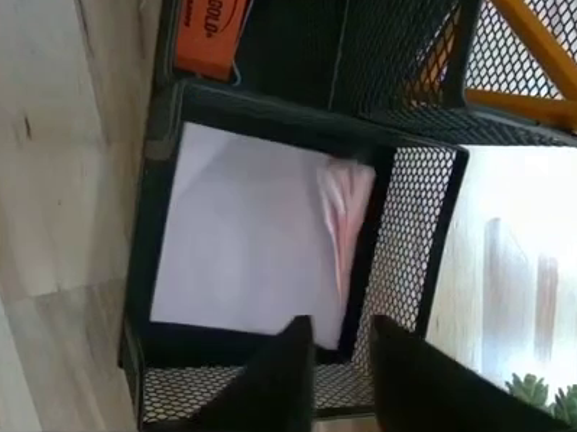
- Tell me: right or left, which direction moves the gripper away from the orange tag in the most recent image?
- right
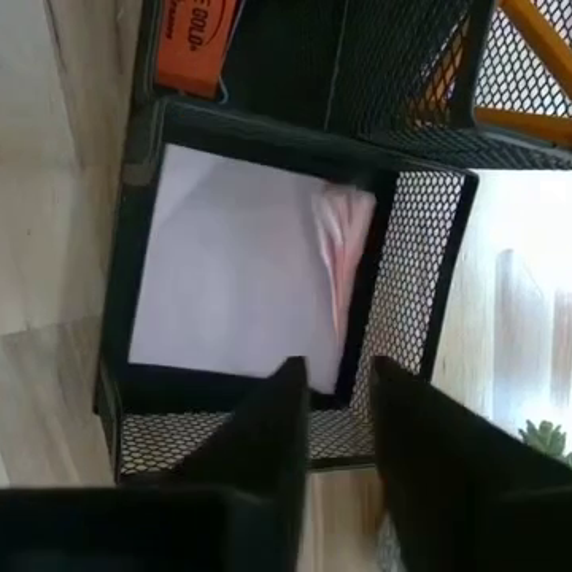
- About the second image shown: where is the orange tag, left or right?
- left
